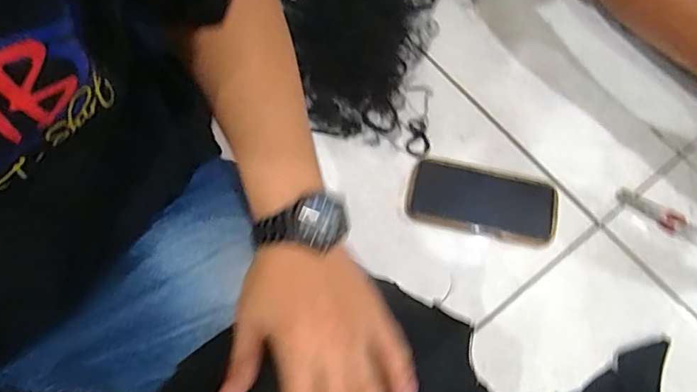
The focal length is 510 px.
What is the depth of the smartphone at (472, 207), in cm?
59.0
